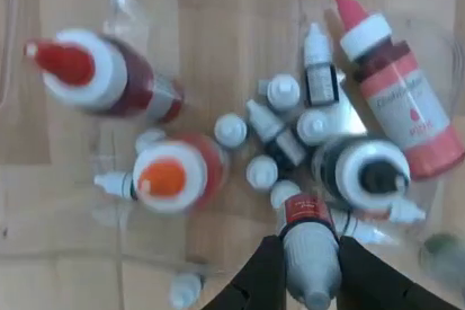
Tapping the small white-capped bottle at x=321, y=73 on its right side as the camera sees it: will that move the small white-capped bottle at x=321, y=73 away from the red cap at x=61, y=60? No
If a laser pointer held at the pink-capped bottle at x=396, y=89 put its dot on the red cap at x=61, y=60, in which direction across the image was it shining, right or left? Left
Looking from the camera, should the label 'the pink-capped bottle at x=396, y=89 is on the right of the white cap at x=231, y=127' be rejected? No
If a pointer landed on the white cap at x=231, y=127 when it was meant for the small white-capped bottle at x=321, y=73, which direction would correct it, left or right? Right
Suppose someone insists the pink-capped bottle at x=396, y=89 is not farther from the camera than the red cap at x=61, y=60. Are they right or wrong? Wrong
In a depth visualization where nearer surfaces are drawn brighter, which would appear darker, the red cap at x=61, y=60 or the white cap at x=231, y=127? The white cap
